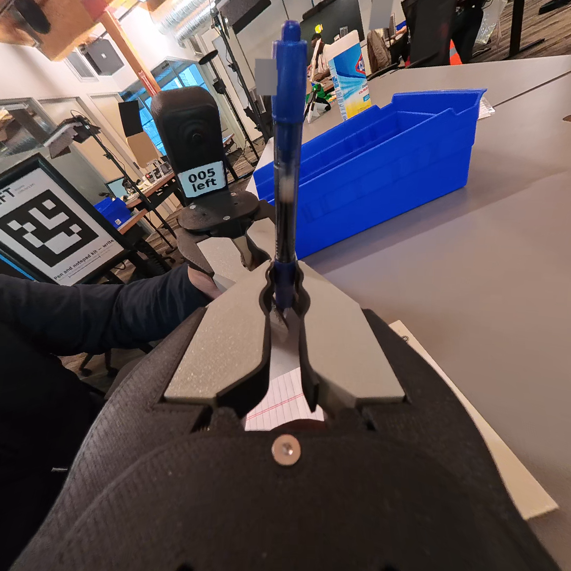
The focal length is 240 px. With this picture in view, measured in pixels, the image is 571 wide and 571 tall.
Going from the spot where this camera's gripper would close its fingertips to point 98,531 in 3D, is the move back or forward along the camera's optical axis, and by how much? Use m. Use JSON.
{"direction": "back", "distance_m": 0.113}

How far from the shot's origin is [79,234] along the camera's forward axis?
0.69 meters

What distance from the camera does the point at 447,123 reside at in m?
0.26

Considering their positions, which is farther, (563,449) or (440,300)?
(440,300)

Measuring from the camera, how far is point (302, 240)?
0.34m

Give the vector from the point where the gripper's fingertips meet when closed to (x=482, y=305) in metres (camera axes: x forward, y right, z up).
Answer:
(0.042, 0.161, -0.031)

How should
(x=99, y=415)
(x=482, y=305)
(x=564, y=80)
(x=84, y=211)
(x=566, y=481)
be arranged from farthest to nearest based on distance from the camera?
(x=84, y=211), (x=564, y=80), (x=482, y=305), (x=566, y=481), (x=99, y=415)

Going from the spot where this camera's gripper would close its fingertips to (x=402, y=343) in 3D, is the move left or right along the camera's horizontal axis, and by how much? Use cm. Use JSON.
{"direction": "right", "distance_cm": 3.9}

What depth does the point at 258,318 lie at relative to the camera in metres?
0.09

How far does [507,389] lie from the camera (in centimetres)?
15.1

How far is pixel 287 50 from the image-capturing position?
0.217 ft

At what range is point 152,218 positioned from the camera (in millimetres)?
4562

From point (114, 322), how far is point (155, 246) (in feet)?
13.45

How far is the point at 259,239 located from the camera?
190mm

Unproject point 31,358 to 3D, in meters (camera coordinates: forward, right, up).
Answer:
(0.336, -0.355, -0.102)

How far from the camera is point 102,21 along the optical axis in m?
3.68

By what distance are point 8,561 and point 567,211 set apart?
0.64m

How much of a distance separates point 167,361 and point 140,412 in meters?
0.02

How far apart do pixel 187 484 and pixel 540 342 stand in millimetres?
222

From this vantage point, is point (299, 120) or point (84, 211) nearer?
point (299, 120)

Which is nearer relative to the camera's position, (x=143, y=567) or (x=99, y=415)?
(x=143, y=567)

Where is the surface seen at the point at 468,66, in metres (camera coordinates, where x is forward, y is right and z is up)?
(0.704, 0.539, 0.644)

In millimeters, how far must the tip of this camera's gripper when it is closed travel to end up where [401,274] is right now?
162

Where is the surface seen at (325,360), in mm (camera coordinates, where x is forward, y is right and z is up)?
(74, 12, -23)

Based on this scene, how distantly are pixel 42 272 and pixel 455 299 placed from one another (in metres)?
0.96

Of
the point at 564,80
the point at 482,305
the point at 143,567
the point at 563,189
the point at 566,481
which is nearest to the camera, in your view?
the point at 143,567

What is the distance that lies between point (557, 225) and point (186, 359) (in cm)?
32.2
